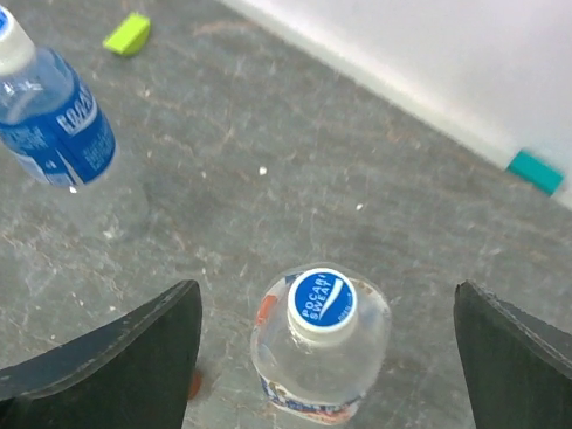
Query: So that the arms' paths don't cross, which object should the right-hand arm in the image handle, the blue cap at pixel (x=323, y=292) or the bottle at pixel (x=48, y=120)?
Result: the blue cap
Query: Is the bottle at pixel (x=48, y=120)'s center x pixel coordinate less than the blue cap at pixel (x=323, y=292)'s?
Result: yes
